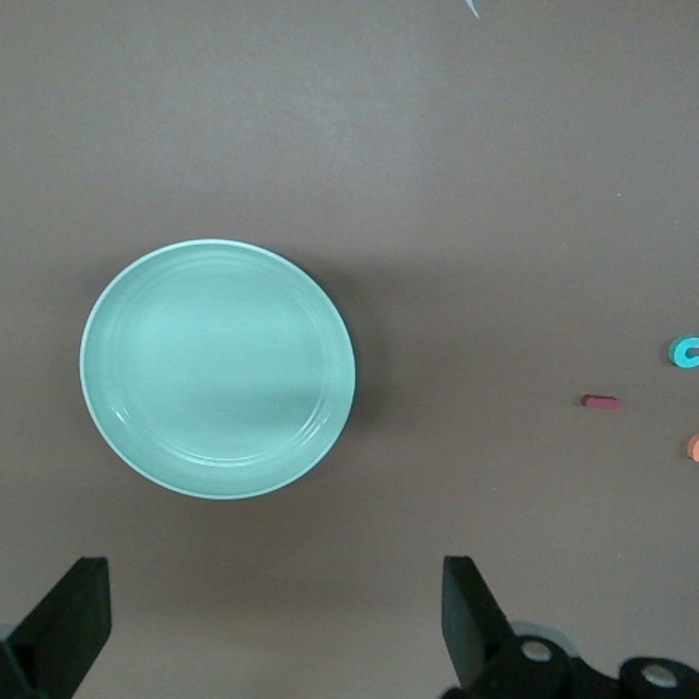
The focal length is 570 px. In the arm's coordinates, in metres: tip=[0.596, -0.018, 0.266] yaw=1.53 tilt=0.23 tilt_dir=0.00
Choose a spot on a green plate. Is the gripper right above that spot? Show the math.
Green plate: at (217, 370)
Where the gripper would land: (295, 326)
Gap right in the picture ≈ -0.060 m
Gap up in the picture ≈ -0.033 m
Picture right, in the arm's axes = (cos(yaw), sin(yaw)) = (cos(1.53), sin(1.53)) = (0.041, 0.999)
Picture up, in the arm's axes = (-sin(yaw), cos(yaw)) = (-0.999, 0.041)
Move = gap right × picture right + gap up × picture up = -0.060 × (0.041, 0.999) + (-0.033) × (-0.999, 0.041) = (0.031, -0.061) m
Goal = tip + move = (0.596, -0.018) + (0.031, -0.061) = (0.627, -0.079) m
Length of the move = √(0.031² + (-0.061)²) = 0.068 m
Lined up (within 0.02 m)? 0.068 ≥ 0.02, so no
